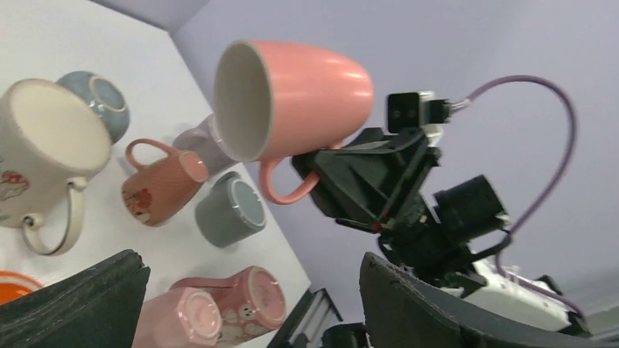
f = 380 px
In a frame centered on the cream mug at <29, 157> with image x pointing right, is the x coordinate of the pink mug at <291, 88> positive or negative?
Positive.
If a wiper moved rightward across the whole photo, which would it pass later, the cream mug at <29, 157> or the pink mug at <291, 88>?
The pink mug.
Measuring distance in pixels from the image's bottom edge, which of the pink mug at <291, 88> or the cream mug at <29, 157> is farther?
The pink mug.
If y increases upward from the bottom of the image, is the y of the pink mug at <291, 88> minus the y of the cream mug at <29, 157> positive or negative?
Positive.
